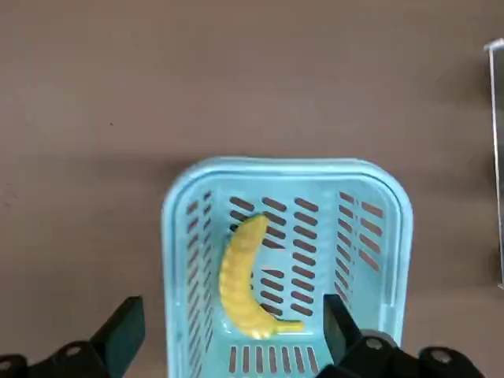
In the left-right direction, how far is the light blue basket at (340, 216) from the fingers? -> 4 inches right.
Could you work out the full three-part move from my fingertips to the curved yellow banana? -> 0 inches right, 5 inches down, 9 inches forward.
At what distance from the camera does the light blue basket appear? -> 14 inches.
